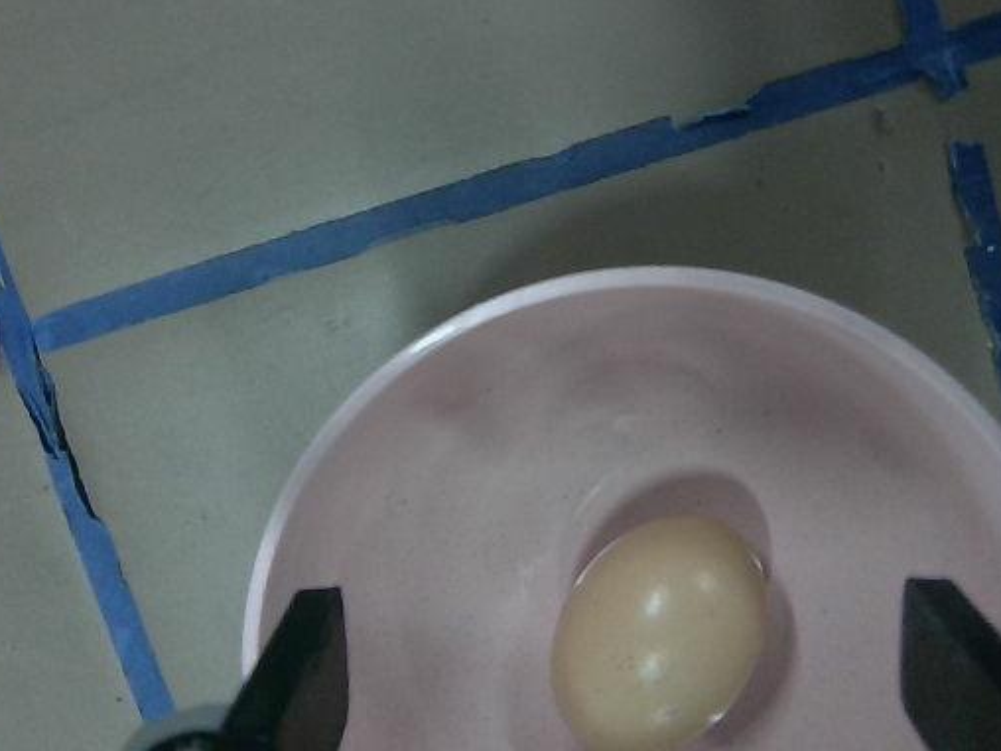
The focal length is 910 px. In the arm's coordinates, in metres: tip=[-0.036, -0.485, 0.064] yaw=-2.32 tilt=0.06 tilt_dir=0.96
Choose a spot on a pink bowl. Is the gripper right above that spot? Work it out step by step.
Pink bowl: pixel (590, 405)
Where the gripper would land: (612, 485)
Error right in the picture ≈ -0.006 m
Error up in the picture ≈ 0.021 m
Picture right, in the arm's axes = (cos(yaw), sin(yaw)) = (cos(-2.32), sin(-2.32)) = (-0.681, -0.732)
Picture up, in the arm's axes = (-sin(yaw), cos(yaw)) = (0.732, -0.681)
Move = error right × picture right + error up × picture up = -0.006 × (-0.681, -0.732) + 0.021 × (0.732, -0.681) = (0.019, -0.010) m
Target = tip + move = (-0.036, -0.485) + (0.019, -0.010) = (-0.017, -0.495) m
Distance to move = √(0.019² + (-0.010)²) = 0.021 m
Lined up (within 0.02 m)? 0.021 ≥ 0.02, so no
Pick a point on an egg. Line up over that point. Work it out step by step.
Egg: pixel (661, 627)
Where the gripper would land: (612, 485)
Error right in the picture ≈ 0.010 m
Error up in the picture ≈ -0.021 m
Picture right, in the arm's axes = (cos(yaw), sin(yaw)) = (cos(-2.32), sin(-2.32)) = (-0.681, -0.732)
Picture up, in the arm's axes = (-sin(yaw), cos(yaw)) = (0.732, -0.681)
Move = error right × picture right + error up × picture up = 0.010 × (-0.681, -0.732) + (-0.021) × (0.732, -0.681) = (-0.022, 0.007) m
Target = tip + move = (-0.036, -0.485) + (-0.022, 0.007) = (-0.058, -0.478) m
Distance to move = √((-0.022)² + 0.007²) = 0.023 m
Already lined up (within 0.02 m)? 0.023 ≥ 0.02, so no
